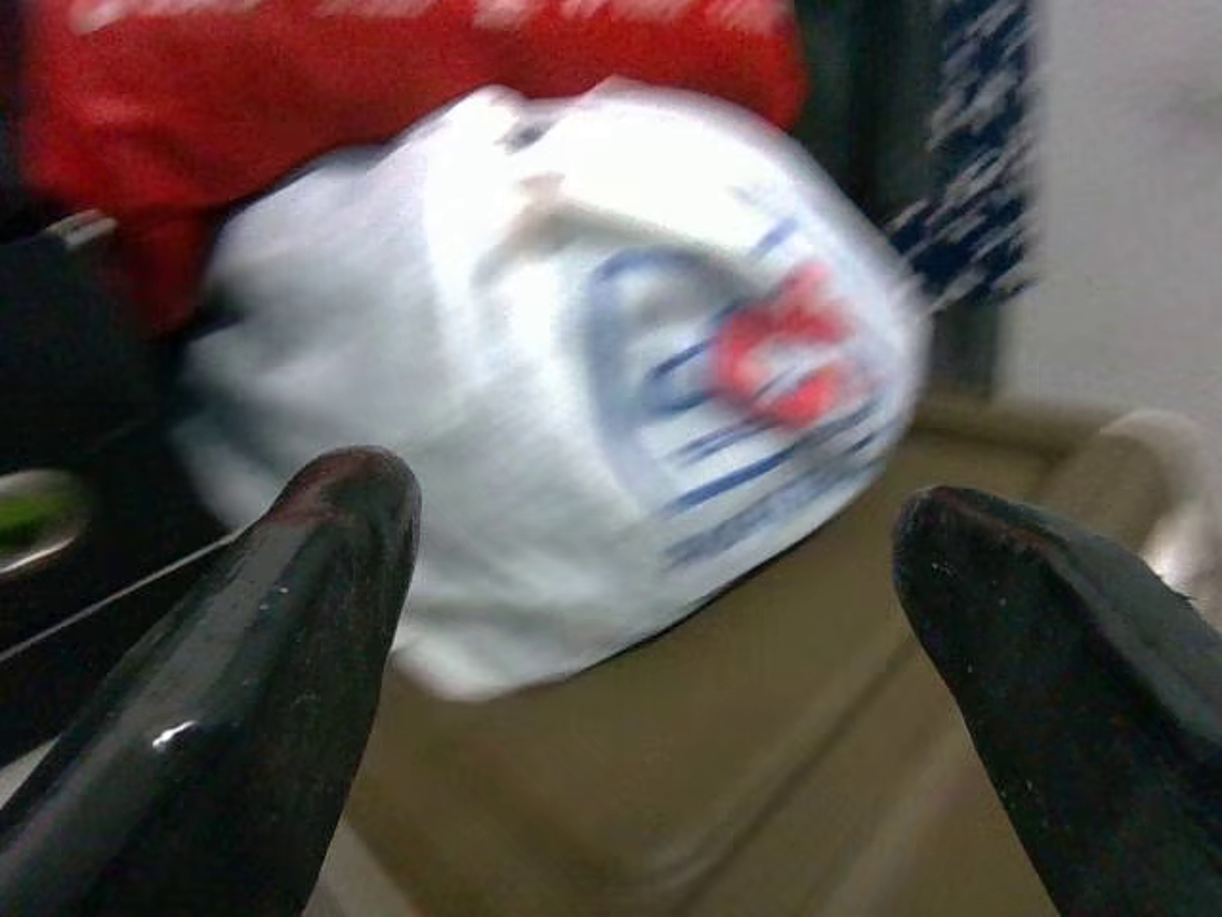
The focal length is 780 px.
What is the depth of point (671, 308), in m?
0.310
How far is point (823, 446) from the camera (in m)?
0.358
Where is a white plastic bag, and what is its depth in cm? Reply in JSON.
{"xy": [634, 342], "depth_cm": 30.9}
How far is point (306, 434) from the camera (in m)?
0.308
